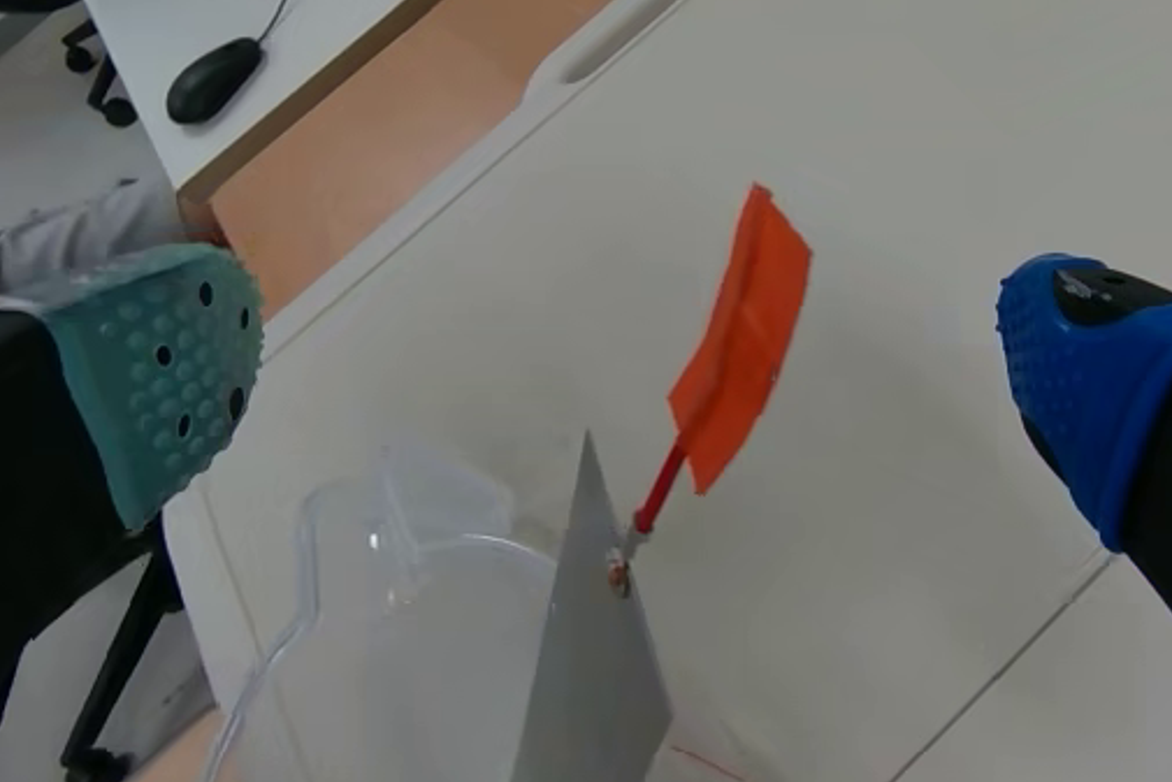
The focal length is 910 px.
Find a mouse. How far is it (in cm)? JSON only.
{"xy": [214, 77], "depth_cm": 83.1}
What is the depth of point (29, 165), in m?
2.33
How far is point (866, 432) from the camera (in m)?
0.26
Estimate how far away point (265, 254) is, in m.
0.72
